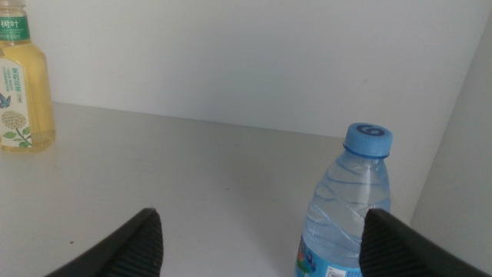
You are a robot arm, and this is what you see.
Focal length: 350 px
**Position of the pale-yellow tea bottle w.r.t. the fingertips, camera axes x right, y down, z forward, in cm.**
(-29.1, -7.1, 33.5)

